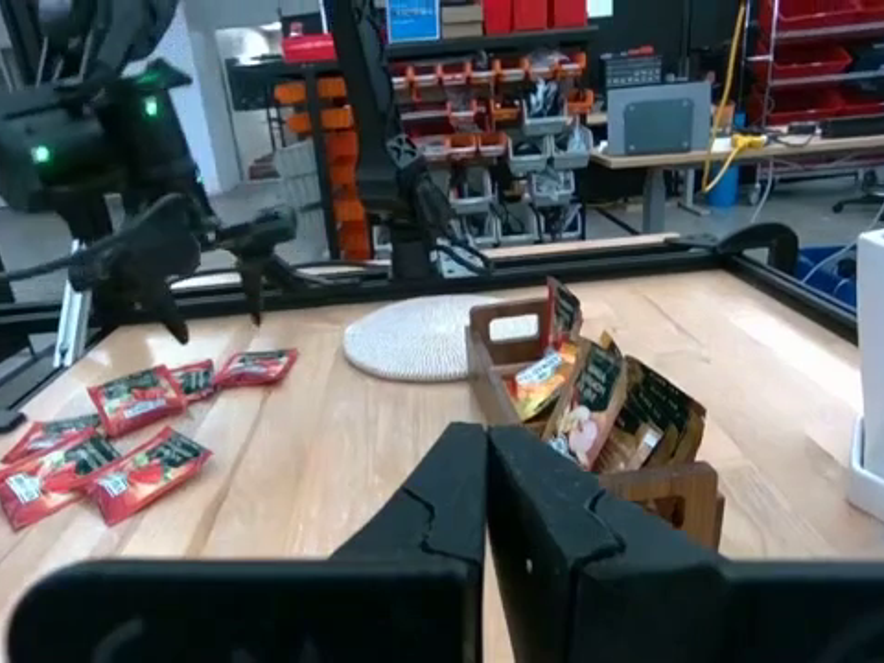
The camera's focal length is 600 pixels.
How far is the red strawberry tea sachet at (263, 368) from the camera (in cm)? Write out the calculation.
Actual span ≈ 6.5 cm
Edge pixels: (221, 371), (292, 366)
Span in pixels = √((292 - 221)² + (371 - 366)²) = 71 px
Distance = focal length × actual span / span in pixels = 600 × 6.5 / 71 = 54.9 cm
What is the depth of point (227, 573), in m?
0.036
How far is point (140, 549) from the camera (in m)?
0.340
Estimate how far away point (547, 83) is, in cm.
199.0
